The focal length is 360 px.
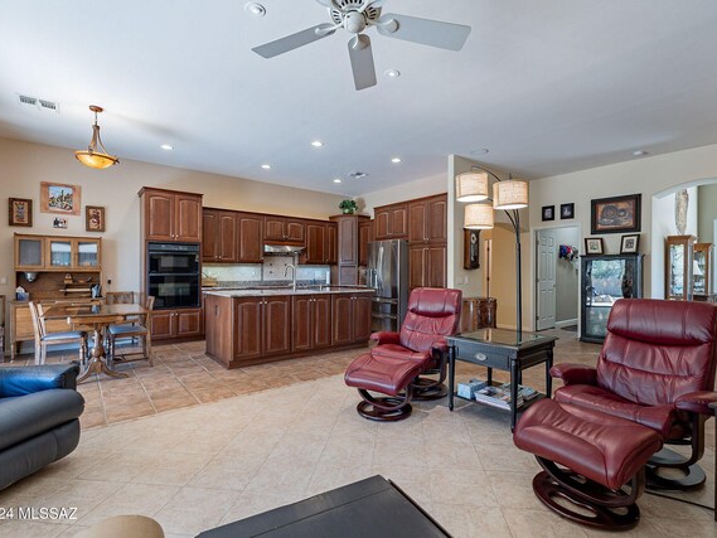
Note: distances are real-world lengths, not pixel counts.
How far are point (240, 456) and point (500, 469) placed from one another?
1.69 metres

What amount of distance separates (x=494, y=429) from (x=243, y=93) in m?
3.91

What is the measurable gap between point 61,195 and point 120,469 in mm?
5089

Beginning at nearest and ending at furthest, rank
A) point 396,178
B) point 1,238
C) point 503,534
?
point 503,534, point 1,238, point 396,178

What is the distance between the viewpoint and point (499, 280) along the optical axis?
7580 millimetres

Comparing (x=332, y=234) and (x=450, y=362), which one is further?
(x=332, y=234)

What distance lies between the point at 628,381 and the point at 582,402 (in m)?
0.49

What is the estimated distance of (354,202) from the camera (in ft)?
27.5

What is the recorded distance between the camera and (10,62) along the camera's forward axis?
3.30m

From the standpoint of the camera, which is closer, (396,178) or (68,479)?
(68,479)

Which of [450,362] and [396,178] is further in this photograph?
[396,178]

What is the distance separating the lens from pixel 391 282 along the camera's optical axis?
679 cm

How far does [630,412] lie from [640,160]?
525 centimetres

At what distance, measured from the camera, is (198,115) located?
4326mm

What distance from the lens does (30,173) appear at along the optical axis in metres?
5.47

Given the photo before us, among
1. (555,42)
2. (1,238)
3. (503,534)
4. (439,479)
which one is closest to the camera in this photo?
(503,534)

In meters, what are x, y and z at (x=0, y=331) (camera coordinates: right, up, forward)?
(-4.64, -0.82, 4.89)

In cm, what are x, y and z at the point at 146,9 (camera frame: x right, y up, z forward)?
(-146, 179, 257)

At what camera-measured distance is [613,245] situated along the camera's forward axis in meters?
5.97

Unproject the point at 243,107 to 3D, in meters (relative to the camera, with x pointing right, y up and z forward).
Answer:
(-1.27, 1.80, 4.11)

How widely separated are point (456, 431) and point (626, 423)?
122cm

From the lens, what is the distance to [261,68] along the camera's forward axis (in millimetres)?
3294

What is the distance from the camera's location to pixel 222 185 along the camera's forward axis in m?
7.21
